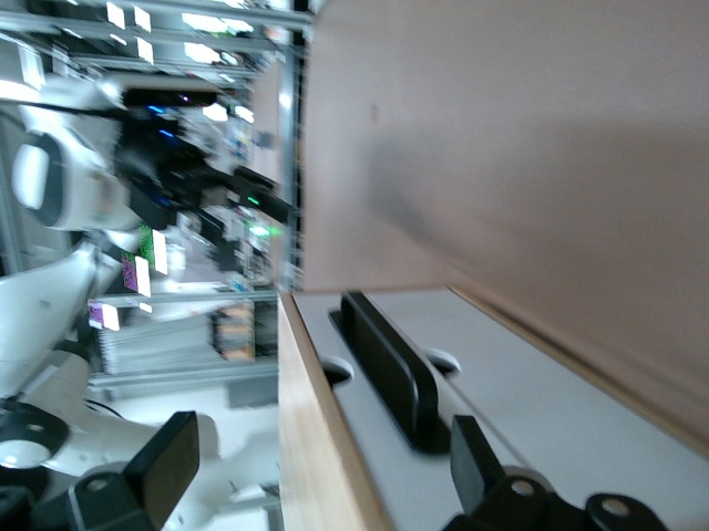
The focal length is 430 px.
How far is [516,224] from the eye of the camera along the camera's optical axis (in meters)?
0.397

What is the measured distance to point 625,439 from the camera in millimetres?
231

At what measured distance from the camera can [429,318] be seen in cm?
40.0

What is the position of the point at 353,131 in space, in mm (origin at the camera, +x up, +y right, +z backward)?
(279, -7, -876)

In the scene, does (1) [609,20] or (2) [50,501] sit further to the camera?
(1) [609,20]

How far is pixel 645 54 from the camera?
10.39 inches

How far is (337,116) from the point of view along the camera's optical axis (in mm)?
1002

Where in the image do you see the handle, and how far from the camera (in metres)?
[391, 368], 0.266 metres

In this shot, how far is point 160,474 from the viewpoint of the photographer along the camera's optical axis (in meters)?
0.120

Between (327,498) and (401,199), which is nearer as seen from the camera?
(327,498)

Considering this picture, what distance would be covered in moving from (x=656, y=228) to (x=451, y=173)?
0.270m

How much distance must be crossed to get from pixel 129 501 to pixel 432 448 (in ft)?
0.506

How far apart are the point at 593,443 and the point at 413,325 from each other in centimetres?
17.6

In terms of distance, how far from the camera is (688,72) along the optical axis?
0.241 m

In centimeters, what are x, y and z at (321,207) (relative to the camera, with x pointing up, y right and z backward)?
(17.0, -10.0, -121.6)

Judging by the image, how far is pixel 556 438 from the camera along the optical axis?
231 mm

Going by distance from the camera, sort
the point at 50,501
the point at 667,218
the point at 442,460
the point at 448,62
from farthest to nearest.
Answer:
the point at 448,62, the point at 667,218, the point at 442,460, the point at 50,501

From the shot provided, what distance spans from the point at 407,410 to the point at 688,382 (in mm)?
166
